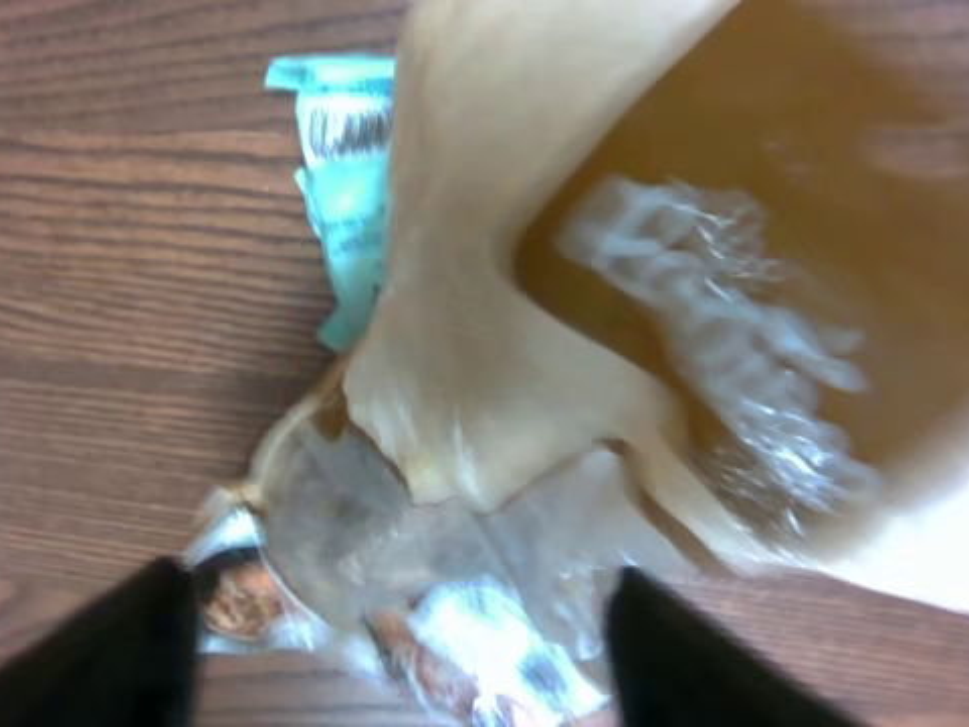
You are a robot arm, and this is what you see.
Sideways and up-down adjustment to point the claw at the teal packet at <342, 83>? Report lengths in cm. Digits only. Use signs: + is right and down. -1.6, -6.3
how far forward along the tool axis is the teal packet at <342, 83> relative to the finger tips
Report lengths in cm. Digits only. 12.3
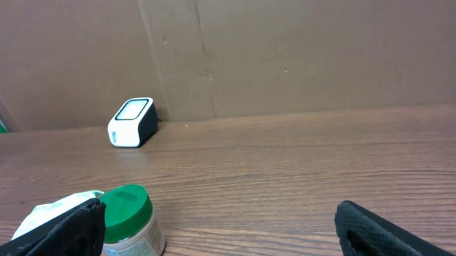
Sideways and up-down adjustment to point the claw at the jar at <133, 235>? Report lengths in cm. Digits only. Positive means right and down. -9.9, 13.5
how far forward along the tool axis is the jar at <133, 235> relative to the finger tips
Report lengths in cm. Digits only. 10.2
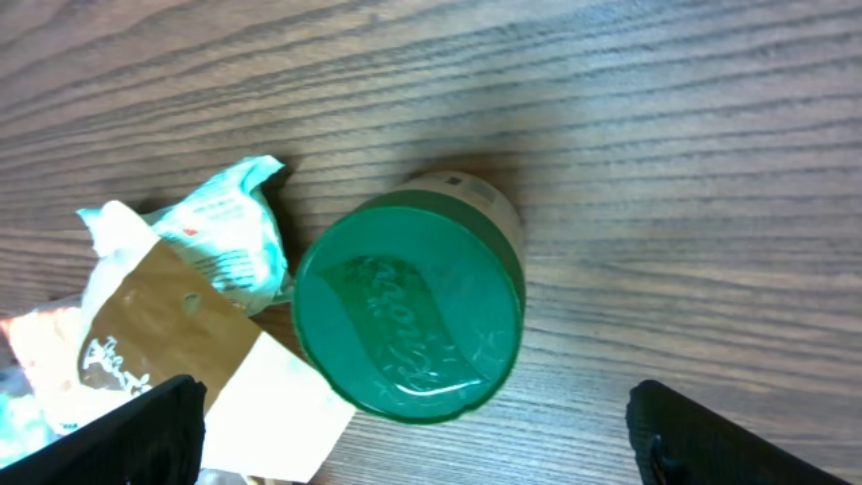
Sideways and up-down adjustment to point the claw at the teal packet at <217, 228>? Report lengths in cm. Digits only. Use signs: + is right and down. -8.8, 0.0
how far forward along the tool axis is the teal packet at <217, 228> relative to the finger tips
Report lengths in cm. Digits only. 9.5
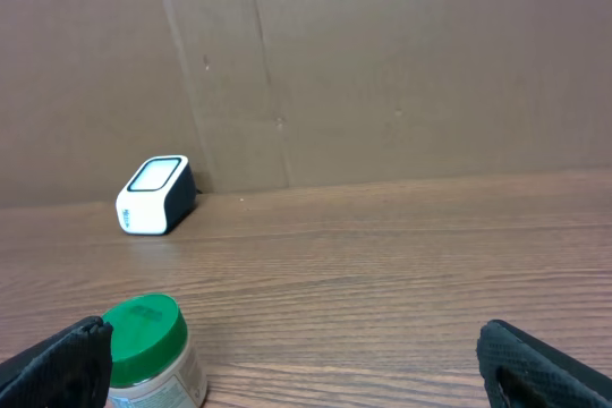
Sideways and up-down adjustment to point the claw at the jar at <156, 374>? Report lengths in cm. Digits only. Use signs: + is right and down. -9.9, 13.5
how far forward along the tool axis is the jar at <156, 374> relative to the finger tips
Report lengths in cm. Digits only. 10.2
